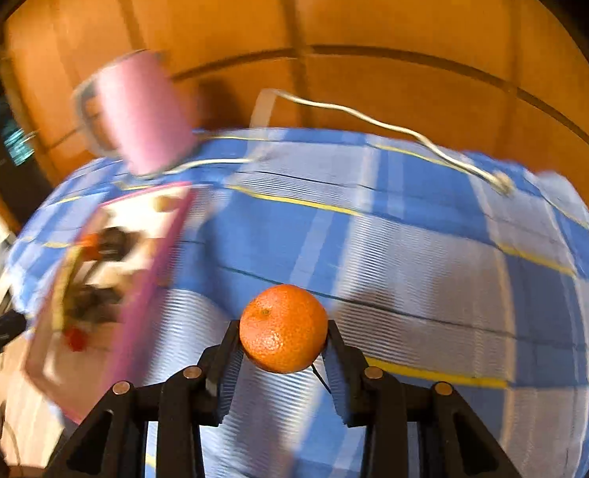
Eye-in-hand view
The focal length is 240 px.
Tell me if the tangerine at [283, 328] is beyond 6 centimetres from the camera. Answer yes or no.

Yes.

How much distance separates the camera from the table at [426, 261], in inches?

8.3 inches.

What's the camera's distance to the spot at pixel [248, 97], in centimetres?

43.1 centimetres.

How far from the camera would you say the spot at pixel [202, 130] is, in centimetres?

50.6 centimetres.

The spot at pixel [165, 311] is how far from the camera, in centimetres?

19.6 centimetres.

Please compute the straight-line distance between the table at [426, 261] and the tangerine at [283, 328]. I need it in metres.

0.180 metres.

